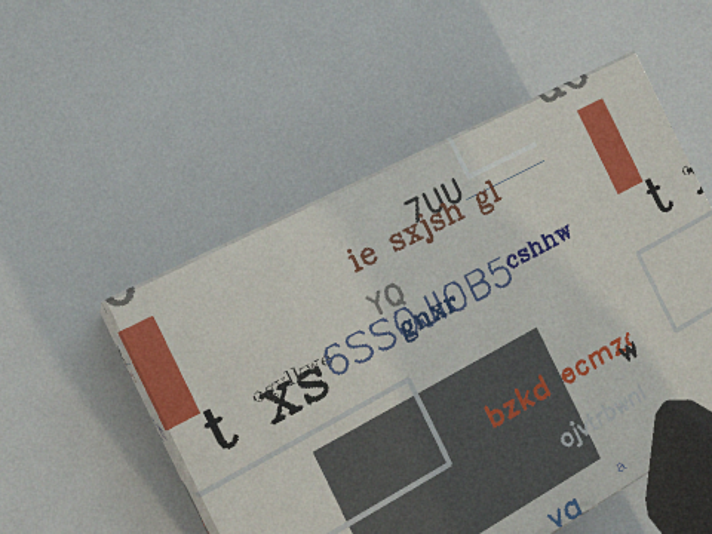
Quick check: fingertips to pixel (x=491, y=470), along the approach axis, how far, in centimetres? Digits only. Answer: 5.6
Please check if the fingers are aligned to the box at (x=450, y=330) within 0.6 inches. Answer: No.
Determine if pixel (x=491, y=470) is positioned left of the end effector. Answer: No.
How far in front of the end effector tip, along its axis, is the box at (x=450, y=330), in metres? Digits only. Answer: 0.066
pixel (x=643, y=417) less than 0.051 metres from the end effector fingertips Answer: No.
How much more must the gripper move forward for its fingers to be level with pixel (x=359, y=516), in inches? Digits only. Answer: 1.8
